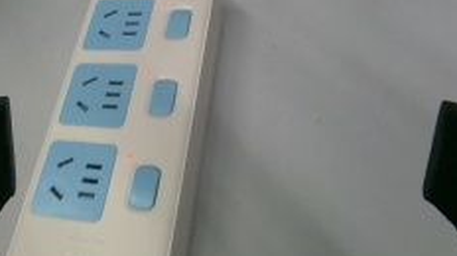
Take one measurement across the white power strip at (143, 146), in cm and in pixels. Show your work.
True size ≈ 7.2 cm
Opposite edges: (47, 131), (199, 155)
Size in the image = √((199 - 47)² + (155 - 131)²) = 154 px
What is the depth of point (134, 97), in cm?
20.0
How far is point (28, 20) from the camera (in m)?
0.289
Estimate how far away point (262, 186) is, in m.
0.195
